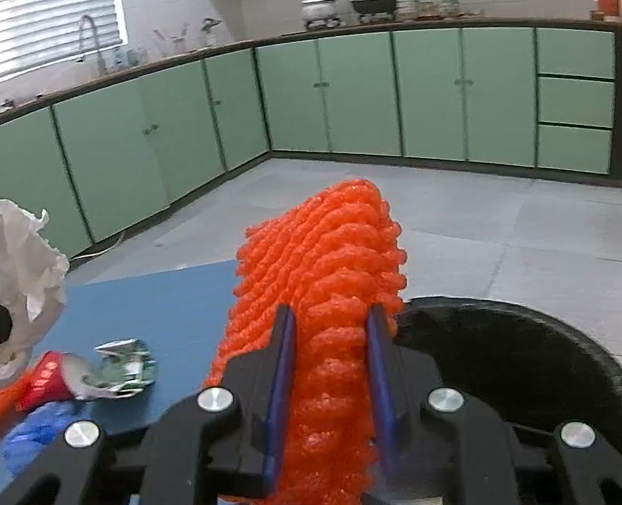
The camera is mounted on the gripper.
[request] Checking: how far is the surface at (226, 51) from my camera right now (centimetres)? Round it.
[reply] Around 223 cm.
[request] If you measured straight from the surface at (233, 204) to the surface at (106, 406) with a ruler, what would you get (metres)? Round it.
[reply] Around 1.79 m.
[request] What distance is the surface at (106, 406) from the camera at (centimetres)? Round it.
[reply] Around 39 cm.
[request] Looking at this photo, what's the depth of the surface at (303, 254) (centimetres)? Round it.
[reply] Around 14 cm.
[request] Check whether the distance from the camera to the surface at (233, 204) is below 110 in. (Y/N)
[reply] Y.
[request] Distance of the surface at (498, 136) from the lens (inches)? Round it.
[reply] Around 73 in.
